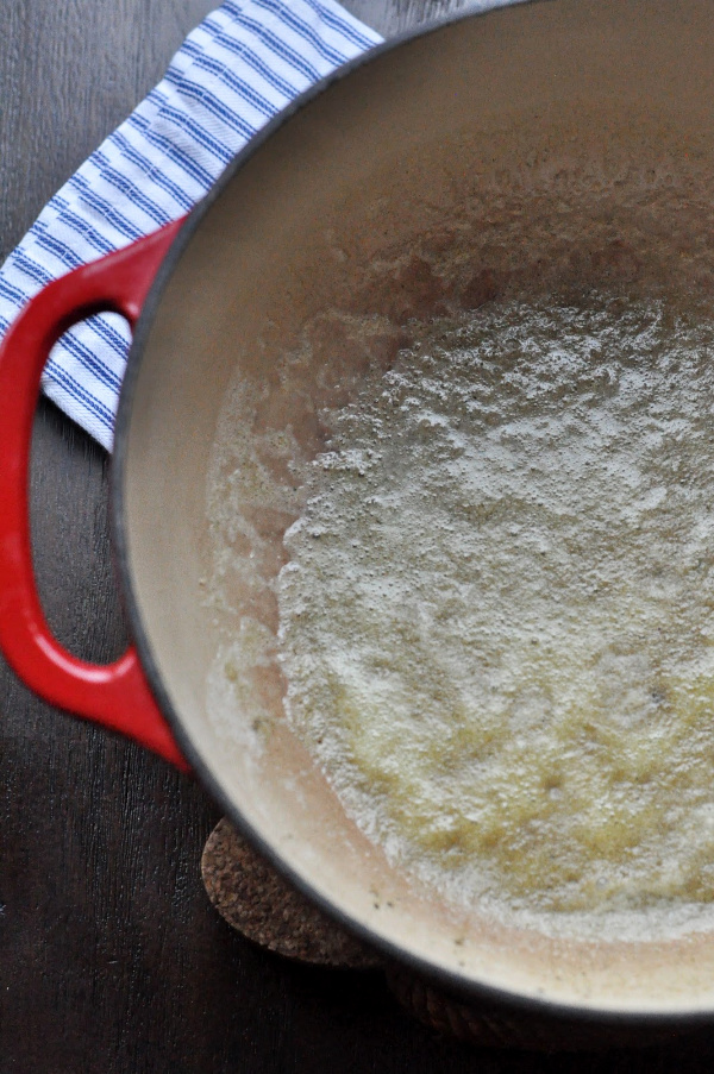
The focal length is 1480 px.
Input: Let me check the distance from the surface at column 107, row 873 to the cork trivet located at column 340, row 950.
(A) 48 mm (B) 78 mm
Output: (B) 78 mm
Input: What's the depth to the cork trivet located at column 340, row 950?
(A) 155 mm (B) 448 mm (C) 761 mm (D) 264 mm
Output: (B) 448 mm
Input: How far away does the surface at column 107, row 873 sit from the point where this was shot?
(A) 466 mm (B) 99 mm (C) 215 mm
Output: (A) 466 mm
